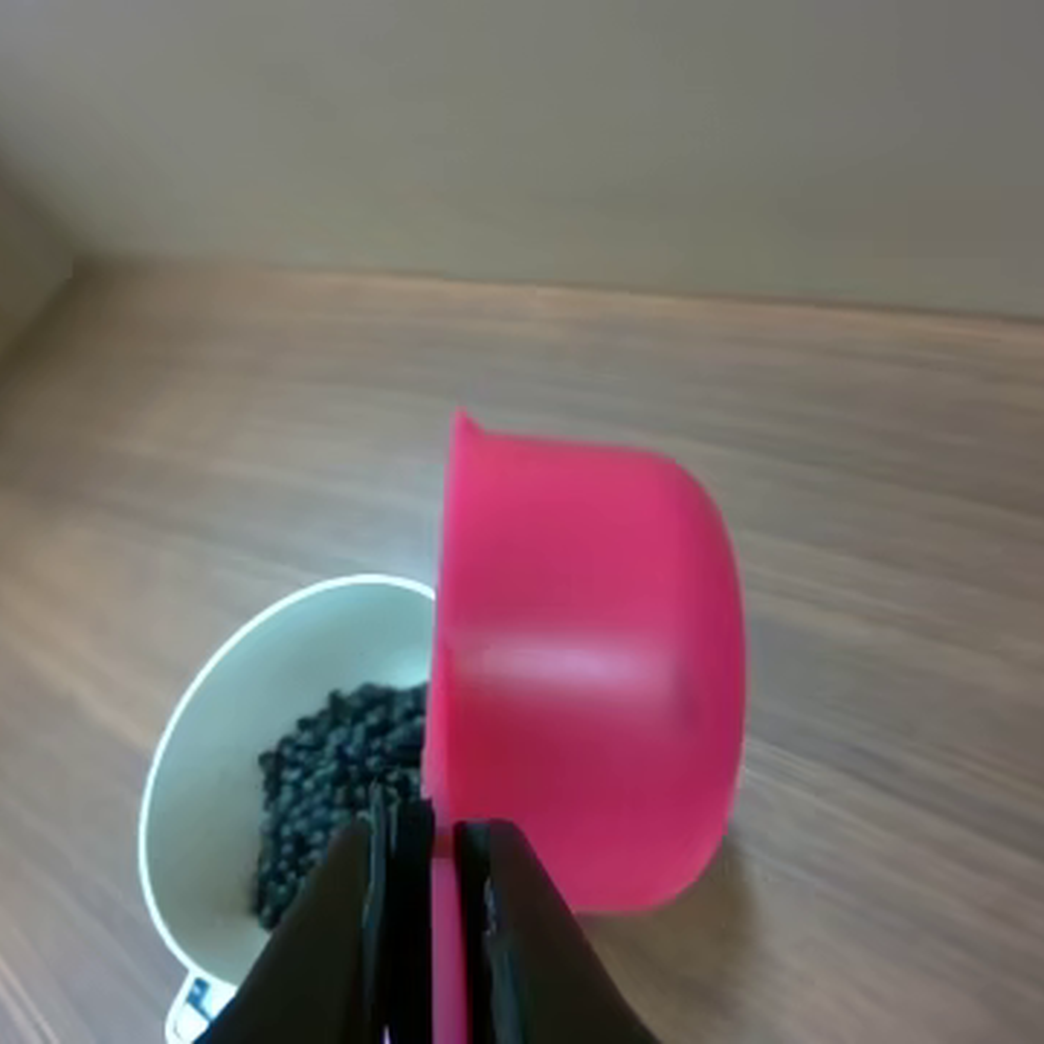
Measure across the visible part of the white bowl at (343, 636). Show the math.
Actual size ~ 16.1 cm
Opposite edges: (159, 925), (374, 574)
Size in the image = sqrt((374 - 159)**2 + (925 - 574)**2) = 412 px
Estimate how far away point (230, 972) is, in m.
0.344
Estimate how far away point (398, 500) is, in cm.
57.6
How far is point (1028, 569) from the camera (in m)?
0.374
